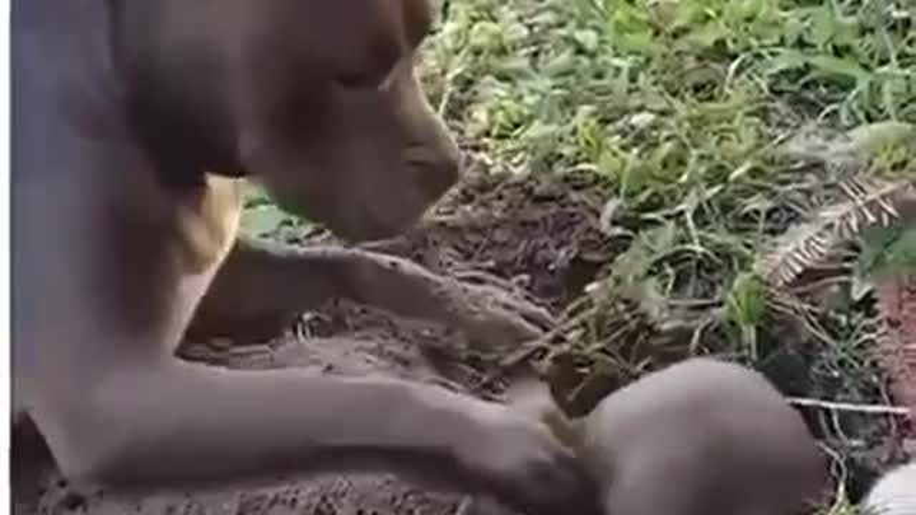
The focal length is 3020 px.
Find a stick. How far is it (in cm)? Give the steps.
Pixel: (852, 406)
Opposite edges: (789, 401), (912, 412)
Apparent size = sqrt((912 - 789)^2 + (412 - 401)^2) = 123 px
Physical size: about 8.5 cm
Distance from the camera = focal length * physical size / apparent size = 3020 * 8.5 / 123 = 208.7 cm
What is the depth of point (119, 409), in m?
2.054
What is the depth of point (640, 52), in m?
2.120
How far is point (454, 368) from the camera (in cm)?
209.7
